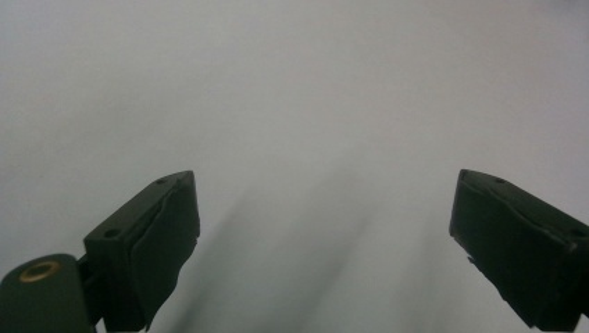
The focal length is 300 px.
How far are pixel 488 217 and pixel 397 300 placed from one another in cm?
6.4

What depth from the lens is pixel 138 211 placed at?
0.070 meters

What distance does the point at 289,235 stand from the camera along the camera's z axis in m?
0.129

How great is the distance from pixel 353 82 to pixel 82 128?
13.9 cm

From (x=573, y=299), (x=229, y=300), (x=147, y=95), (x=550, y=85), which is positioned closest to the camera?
(x=573, y=299)

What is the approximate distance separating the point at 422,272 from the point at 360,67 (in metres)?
0.118

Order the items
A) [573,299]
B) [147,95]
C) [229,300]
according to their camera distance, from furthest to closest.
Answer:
[147,95], [229,300], [573,299]

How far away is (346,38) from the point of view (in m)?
0.190

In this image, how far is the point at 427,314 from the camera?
0.123 meters

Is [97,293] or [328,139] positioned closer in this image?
[97,293]

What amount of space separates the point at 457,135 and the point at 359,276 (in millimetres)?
100

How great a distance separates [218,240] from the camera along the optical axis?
124mm

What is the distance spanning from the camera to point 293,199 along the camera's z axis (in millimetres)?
137

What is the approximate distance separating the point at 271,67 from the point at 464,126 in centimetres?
11.5

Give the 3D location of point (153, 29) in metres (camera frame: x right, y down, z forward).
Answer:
(-0.079, -0.077, 0.168)

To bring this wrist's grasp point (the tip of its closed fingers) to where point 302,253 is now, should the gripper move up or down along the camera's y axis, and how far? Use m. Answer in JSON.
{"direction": "down", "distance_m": 0.029}

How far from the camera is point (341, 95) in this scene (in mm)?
168

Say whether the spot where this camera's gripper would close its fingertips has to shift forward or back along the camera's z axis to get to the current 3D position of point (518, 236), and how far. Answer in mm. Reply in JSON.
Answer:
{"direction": "back", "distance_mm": 45}

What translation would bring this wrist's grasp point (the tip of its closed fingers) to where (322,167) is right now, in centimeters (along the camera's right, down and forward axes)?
(0.4, -0.7, 3.3)

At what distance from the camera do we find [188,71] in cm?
16.0

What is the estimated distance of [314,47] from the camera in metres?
0.182

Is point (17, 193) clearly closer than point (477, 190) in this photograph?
No

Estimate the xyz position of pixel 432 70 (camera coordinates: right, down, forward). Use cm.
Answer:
(8.7, -6.1, 18.9)

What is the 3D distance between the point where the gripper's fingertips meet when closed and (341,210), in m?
0.030

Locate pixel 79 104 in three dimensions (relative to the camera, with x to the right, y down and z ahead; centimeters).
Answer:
(-10.1, -2.9, 14.1)

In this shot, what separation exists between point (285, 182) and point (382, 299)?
64 millimetres

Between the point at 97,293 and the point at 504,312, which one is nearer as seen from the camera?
the point at 97,293
